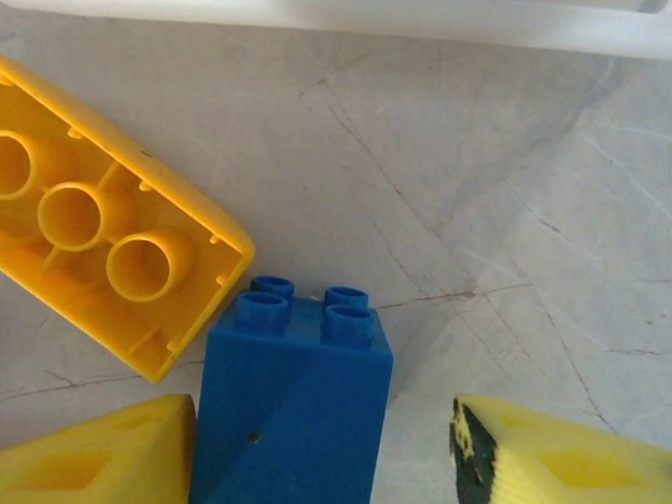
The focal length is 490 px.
> How far is the yellow brick @ (72, 202) beyond where the jaws currently end, along the gripper axis?
18 mm.
> Tell me the sideways distance I'd have to cover to line up with the yellow brick @ (72, 202).
Left by 48 mm.
> Q: how far are the fingertips from the blue brick @ (290, 434)?
13 mm.
> In the hand cam, gripper up or down to aim squarely at the yellow brick @ (72, 202)?
Up.
